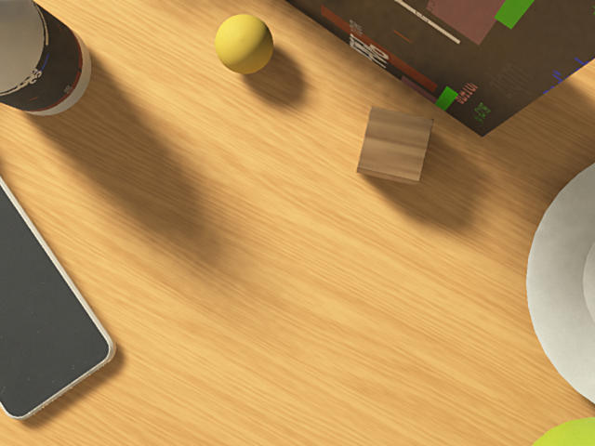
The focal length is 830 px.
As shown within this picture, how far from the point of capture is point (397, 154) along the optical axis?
0.416m

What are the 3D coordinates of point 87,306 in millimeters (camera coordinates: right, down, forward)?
(-113, 45, 450)

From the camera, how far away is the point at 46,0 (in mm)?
460

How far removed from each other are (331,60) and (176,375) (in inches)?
7.54

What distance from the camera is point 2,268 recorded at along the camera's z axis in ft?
1.482

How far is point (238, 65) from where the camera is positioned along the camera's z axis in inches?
16.91

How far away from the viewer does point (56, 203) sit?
18.06 inches

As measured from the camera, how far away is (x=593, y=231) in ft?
1.427

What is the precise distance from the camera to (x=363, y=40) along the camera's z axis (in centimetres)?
41.7

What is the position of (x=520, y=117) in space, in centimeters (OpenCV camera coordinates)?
(11.9, -5.7, 44.4)

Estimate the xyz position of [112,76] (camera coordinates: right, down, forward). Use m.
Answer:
(-0.102, -0.081, 0.458)

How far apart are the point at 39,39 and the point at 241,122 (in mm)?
117

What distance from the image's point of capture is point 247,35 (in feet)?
1.386

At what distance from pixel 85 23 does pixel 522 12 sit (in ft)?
0.935

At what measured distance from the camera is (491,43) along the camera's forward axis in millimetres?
290
